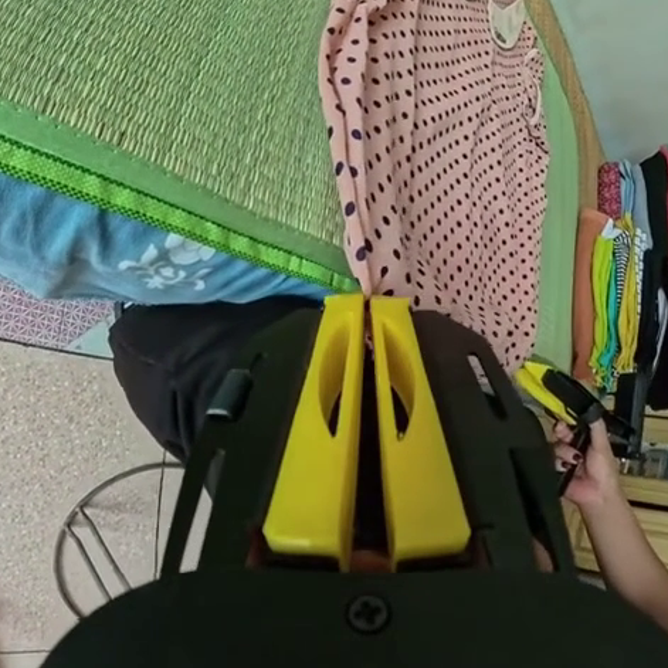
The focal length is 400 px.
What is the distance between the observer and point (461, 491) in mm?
71

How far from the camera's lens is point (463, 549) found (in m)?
0.063

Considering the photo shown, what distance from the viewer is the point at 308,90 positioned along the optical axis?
0.257 meters

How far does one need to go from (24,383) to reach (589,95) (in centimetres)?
191.5

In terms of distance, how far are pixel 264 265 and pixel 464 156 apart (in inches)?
12.00

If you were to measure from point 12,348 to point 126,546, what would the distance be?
497 millimetres

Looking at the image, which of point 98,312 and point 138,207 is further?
point 98,312

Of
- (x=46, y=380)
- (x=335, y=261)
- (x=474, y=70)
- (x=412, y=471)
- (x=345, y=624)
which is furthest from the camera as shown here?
(x=46, y=380)

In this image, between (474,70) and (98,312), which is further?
(98,312)

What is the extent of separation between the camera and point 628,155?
1.407 meters

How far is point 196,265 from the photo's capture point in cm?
24.7

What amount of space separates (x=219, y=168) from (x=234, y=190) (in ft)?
0.054

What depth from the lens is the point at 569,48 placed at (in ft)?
3.226

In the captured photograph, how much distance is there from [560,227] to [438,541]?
3.026ft

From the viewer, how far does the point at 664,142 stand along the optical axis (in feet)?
4.104

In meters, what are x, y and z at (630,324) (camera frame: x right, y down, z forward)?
(0.740, -0.018, 0.832)

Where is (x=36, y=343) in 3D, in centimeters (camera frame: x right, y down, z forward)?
(-56.1, 2.4, 63.8)

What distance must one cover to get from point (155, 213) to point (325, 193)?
12.8 cm

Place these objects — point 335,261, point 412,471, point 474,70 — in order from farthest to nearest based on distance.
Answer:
point 474,70 > point 335,261 > point 412,471

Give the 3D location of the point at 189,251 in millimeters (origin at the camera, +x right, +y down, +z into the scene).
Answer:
(-88, -49, 231)

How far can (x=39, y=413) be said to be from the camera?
646 millimetres

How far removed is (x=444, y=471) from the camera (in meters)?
0.074

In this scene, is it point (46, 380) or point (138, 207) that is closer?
point (138, 207)
